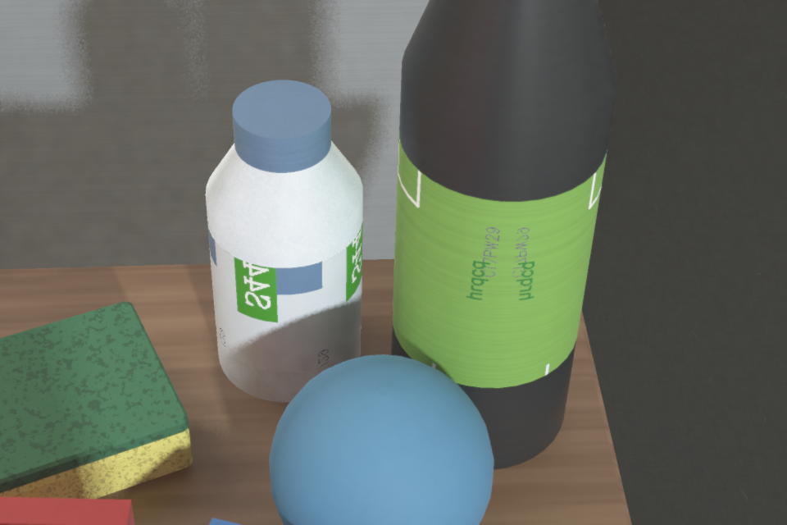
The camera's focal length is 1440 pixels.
Estimate depth: the bottle at pixel (x=284, y=243).
By my estimate, the bottle at pixel (x=284, y=243) is 44.1 cm from the camera.
quick check: the spot at pixel (x=312, y=422) or the spot at pixel (x=629, y=186) closer to cam?
In this photo, of the spot at pixel (x=312, y=422) and the spot at pixel (x=629, y=186), the one closer to the camera is the spot at pixel (x=312, y=422).
So is the ball at pixel (x=381, y=449) further from the camera than 70 cm, would you say?
no
Estimate how far from the lens the spot at pixel (x=685, y=418) is.
The spot at pixel (x=685, y=418) is at a depth of 171.1 cm.
